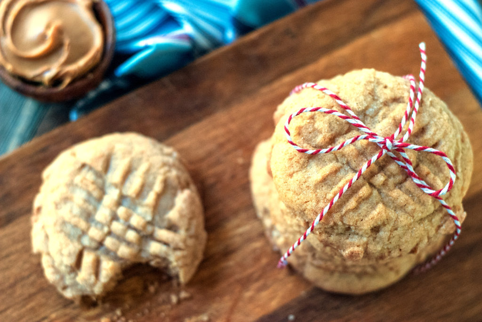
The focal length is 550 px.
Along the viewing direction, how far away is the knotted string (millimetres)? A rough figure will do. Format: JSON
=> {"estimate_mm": 180}
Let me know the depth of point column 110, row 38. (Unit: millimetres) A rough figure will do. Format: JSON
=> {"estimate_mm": 248}
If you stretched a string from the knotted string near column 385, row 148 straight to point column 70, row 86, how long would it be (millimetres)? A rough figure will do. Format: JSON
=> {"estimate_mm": 141}
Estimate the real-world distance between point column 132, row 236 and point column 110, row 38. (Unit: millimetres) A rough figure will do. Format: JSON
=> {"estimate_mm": 90}
